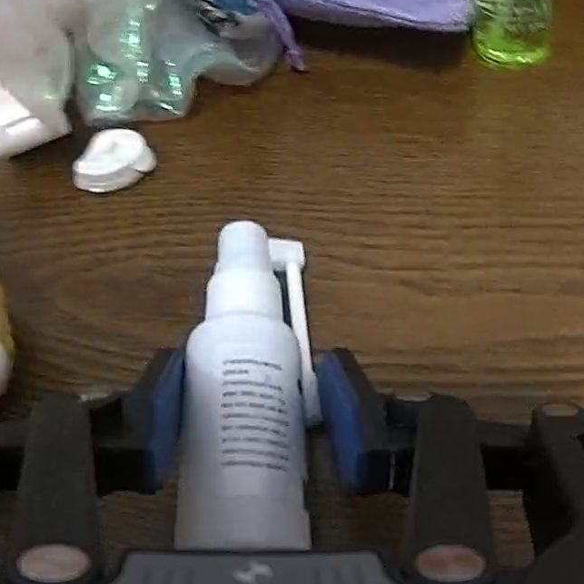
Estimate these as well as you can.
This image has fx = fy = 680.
In a Cartesian frame with y pointing up over the image, would subtracting the y of the white cap at pixel (113, 163) from the y of the white spray bottle at pixel (250, 424) give a positive or negative number?
Options: negative | positive
Answer: negative
Would a coin placed midway between the white spray bottle at pixel (250, 424) and the white cap at pixel (113, 163) be on the right of the white cap at pixel (113, 163) in the photo?
Options: yes | no
Answer: yes
Would pushing the white spray bottle at pixel (250, 424) toward the white cap at pixel (113, 163) send it rightward in this image?
Options: no | yes
Answer: no
If the camera may only move in a straight line, which of the white cap at pixel (113, 163) or the white spray bottle at pixel (250, 424) is the shorter trip to bump?
Options: the white spray bottle | the white cap
Answer: the white spray bottle
Which edge of the photo, left or right, is the crinkled plastic bag at pixel (91, 15) nearer to?
Options: left | right
Answer: left
